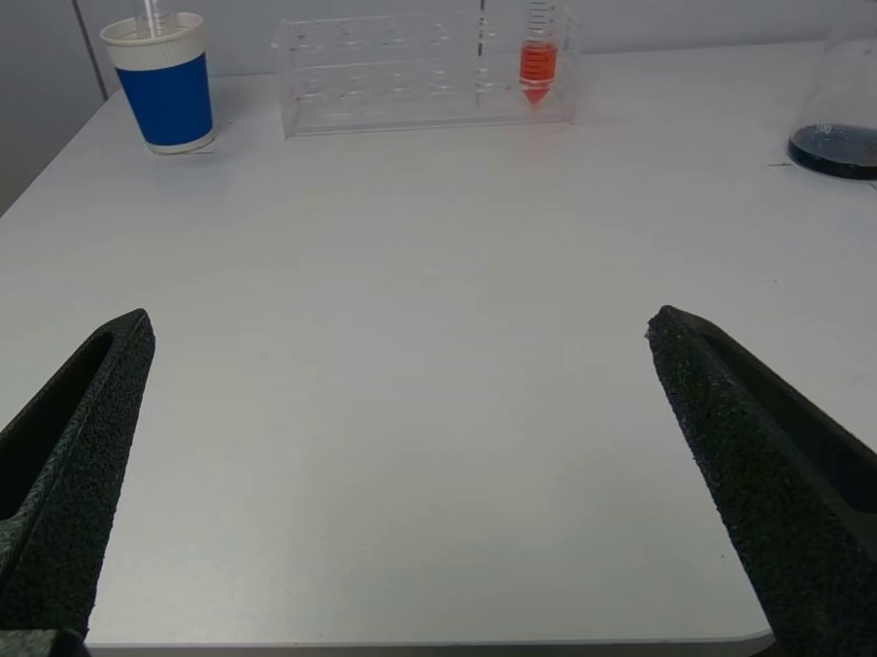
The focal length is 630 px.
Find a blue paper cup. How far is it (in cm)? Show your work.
Pixel: (157, 61)
Edge pixels: (124, 89), (207, 79)
Apparent span = sqrt((207 - 124)^2 + (89 - 79)^2) = 84 px
Physical span ≈ 6.5 cm
Depth = focal length * physical span / apparent span = 630 * 6.5 / 84 = 48.8 cm
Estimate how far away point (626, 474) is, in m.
0.25
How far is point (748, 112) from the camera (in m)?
0.50
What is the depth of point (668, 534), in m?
0.23
